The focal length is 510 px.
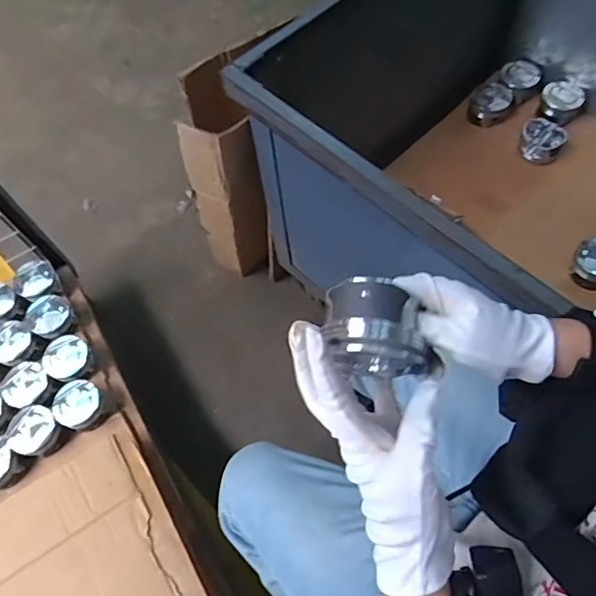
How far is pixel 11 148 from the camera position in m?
1.58

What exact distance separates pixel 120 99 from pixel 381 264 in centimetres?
112.4

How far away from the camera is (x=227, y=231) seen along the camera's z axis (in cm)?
107.2

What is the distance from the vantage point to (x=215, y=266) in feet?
4.30

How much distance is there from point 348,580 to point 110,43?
1802mm

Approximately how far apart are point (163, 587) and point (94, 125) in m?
1.38

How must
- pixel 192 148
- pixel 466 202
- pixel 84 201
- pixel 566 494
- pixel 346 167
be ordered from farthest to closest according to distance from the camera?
pixel 84 201 → pixel 466 202 → pixel 192 148 → pixel 346 167 → pixel 566 494

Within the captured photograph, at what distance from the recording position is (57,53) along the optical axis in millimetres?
1697

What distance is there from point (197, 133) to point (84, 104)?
42.31 inches

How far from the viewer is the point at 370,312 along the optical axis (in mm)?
360

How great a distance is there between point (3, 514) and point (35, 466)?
0.09m

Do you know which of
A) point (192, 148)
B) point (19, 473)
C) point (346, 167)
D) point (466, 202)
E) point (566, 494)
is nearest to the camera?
point (566, 494)

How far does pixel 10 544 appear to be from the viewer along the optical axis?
817mm

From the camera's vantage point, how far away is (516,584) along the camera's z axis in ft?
1.11

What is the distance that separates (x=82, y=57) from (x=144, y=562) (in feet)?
5.26

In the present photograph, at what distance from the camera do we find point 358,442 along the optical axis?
34.1cm

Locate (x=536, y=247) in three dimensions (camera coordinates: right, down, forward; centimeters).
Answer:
(49.2, -10.4, 105.4)

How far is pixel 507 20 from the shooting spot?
1006 millimetres

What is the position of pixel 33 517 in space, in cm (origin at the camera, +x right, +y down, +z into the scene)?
(-43.0, 35.6, 83.1)

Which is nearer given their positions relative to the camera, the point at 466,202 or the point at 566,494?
the point at 566,494

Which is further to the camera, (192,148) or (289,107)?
(192,148)

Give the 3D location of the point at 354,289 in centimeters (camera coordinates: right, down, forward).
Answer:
(4.1, -0.6, 37.2)

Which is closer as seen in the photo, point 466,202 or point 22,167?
point 466,202
